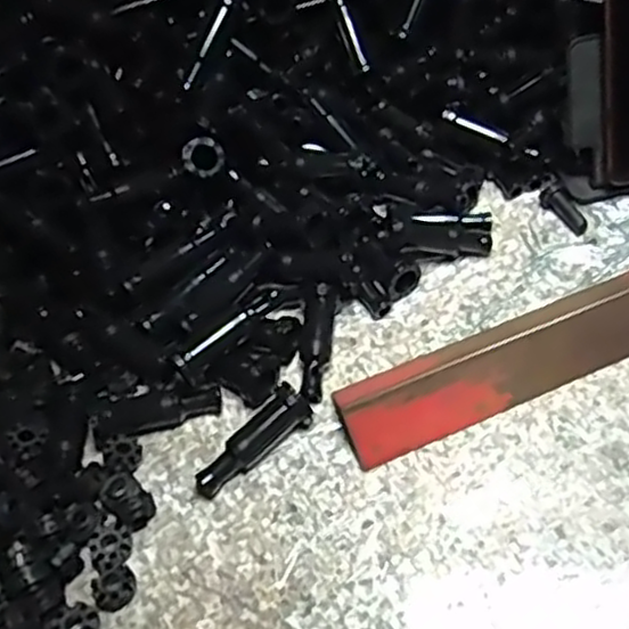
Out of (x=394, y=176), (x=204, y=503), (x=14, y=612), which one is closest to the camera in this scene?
(x=14, y=612)

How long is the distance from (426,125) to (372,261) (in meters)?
0.104

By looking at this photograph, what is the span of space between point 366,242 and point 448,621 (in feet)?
0.713

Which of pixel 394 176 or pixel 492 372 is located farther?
pixel 394 176

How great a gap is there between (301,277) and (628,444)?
204mm

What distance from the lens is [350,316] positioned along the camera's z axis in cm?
47.2

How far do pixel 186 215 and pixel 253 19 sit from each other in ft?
0.445

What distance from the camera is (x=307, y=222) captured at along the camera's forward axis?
17.89 inches

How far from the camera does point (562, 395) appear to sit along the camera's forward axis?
41.9cm

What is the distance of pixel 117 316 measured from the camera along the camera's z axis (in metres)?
0.463

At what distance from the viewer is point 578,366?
0.420 metres

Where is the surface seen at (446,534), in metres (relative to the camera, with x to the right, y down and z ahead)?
(0.065, 0.107, 0.389)

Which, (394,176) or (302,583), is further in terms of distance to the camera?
(394,176)

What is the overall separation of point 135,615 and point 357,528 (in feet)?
0.362

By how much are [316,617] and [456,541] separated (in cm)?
7.4

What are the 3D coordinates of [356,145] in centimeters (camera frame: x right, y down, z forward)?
(2.8, -10.9, 50.4)

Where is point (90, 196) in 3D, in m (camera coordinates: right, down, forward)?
(-0.132, -0.072, 0.496)

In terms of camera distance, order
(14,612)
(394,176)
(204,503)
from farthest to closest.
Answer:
1. (394,176)
2. (204,503)
3. (14,612)

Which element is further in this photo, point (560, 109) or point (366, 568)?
point (560, 109)

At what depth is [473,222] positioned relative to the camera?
48.2cm

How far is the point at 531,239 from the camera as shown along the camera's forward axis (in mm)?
482

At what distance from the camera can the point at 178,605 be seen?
0.396 meters

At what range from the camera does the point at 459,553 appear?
0.383 metres
